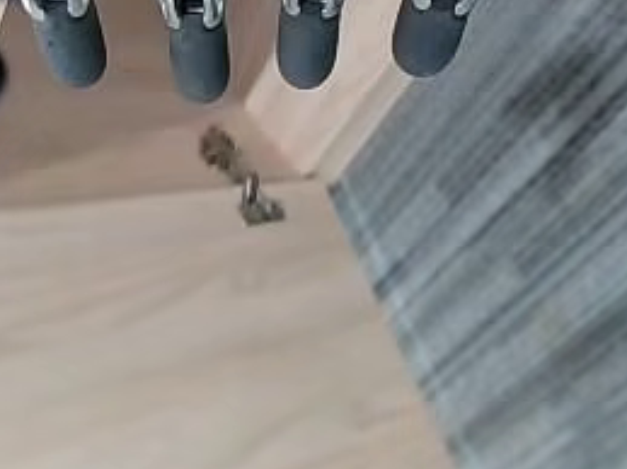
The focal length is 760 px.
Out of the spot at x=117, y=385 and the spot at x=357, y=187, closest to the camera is the spot at x=117, y=385.
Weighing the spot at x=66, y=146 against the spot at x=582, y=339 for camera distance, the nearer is the spot at x=66, y=146.
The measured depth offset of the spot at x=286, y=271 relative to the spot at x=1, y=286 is 0.213 m.
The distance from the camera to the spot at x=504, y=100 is 0.690 m.
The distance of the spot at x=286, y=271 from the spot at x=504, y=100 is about 0.234 m.
